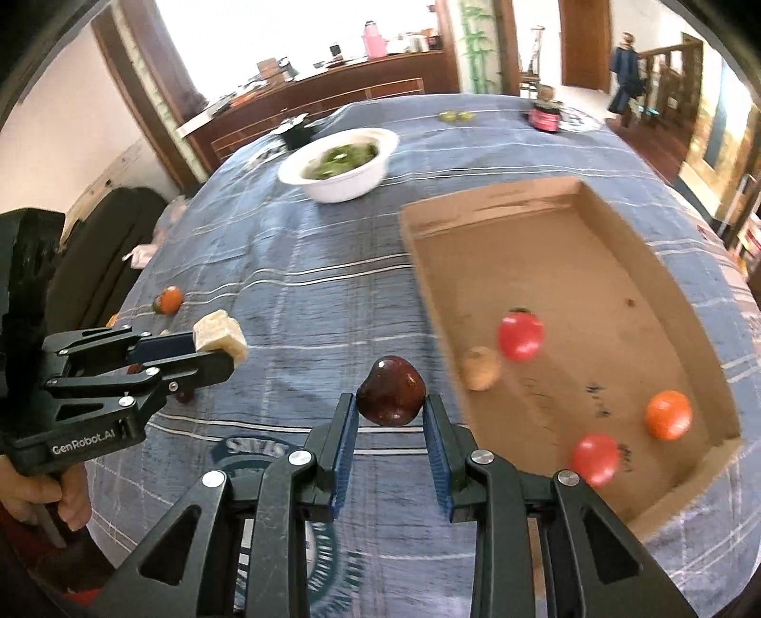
Query: If you pan a magnifier upward starting at the photo's bottom edge, which of the tomato at pixel (x=595, y=458) or the dark red round fruit at pixel (x=521, y=331) does it pass over first?
Result: The tomato
Query: Is it wrong to say that the tomato at pixel (x=595, y=458) sits left of the brown round fruit at pixel (x=392, y=393) from the camera's point of view?
Result: Yes
Query: In this photo, which edge of the dark red round fruit at pixel (x=521, y=331) faces toward the brown round fruit at pixel (x=392, y=393): right or left?
Result: Left
Query: Say someone nudges the cardboard box at pixel (x=545, y=247) straight away from the middle of the picture. Would it slide right or left?
Result: Right
